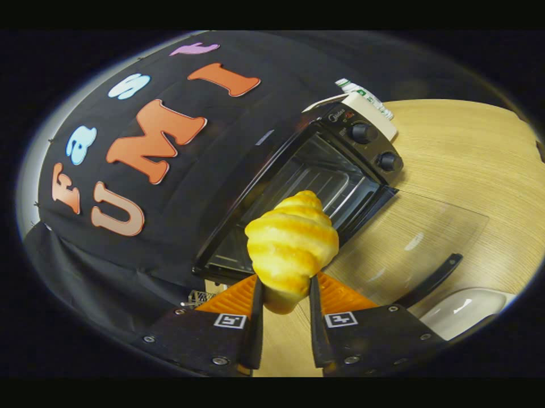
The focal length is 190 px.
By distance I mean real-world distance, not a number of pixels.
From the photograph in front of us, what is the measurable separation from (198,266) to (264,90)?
794 millimetres

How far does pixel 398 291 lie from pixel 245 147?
0.773 m

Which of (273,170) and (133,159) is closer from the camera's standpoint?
(273,170)

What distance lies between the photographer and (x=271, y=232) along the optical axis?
12.6 cm

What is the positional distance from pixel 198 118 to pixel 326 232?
0.757m

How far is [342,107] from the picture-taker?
191mm

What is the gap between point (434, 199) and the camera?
20.2cm

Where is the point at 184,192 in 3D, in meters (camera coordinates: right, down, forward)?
(-0.397, -0.063, 0.773)

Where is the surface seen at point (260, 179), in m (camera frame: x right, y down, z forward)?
(-0.014, -0.032, 0.214)

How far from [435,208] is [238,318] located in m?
0.290

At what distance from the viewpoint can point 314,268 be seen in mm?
119

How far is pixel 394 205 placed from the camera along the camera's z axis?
26.1cm

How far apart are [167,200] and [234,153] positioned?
1.282 feet

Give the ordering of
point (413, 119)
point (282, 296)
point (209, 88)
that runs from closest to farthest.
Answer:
point (282, 296) < point (413, 119) < point (209, 88)

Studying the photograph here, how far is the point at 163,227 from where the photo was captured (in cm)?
81.3

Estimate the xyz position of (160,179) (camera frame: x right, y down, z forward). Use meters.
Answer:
(-0.497, -0.126, 0.710)

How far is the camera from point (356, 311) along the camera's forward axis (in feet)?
0.217

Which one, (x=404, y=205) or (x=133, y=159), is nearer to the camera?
(x=404, y=205)

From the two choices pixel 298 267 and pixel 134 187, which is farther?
pixel 134 187

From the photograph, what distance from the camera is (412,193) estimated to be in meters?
0.241

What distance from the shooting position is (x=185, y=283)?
100.9 cm

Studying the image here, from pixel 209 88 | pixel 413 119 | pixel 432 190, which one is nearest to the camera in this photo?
pixel 432 190

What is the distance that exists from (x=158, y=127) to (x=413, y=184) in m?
0.871
